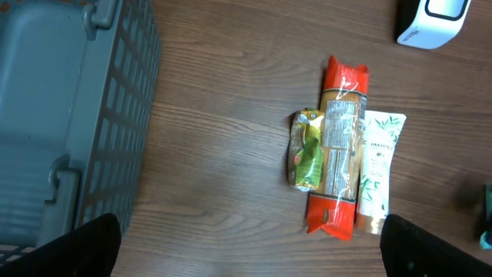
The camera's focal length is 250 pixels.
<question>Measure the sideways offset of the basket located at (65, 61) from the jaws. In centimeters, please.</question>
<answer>29 cm left</answer>
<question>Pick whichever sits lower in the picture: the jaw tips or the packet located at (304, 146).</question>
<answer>the jaw tips</answer>
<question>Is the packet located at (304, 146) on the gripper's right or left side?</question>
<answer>right</answer>
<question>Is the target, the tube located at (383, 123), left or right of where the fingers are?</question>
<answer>right</answer>
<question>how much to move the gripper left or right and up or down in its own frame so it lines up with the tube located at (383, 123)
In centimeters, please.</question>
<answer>24 cm right, 10 cm down</answer>
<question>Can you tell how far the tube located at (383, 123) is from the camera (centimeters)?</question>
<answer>44 cm</answer>
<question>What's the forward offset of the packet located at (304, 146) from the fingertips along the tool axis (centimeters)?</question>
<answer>28 cm</answer>
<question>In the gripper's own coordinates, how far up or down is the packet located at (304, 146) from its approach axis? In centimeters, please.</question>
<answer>11 cm down</answer>
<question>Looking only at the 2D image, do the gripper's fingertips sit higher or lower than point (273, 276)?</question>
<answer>higher</answer>
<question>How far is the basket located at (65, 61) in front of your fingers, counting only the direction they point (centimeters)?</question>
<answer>34 cm</answer>
